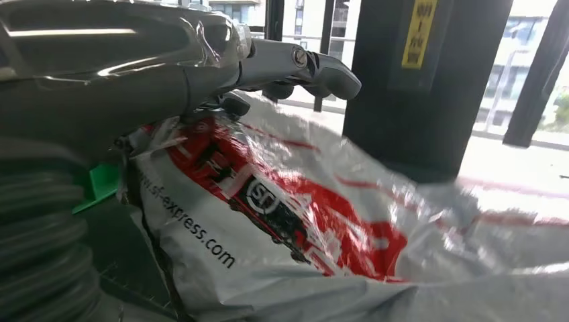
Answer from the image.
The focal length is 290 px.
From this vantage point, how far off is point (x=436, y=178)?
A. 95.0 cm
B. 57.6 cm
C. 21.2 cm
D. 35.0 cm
D. 35.0 cm

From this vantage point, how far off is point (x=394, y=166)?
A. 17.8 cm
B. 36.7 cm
B. 36.7 cm

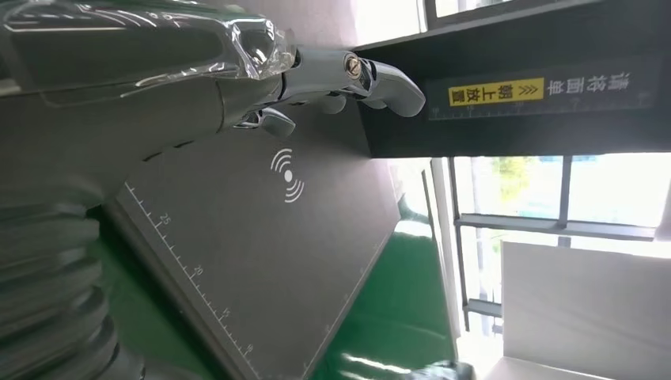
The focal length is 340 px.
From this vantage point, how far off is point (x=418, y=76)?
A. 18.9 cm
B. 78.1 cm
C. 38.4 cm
C. 38.4 cm

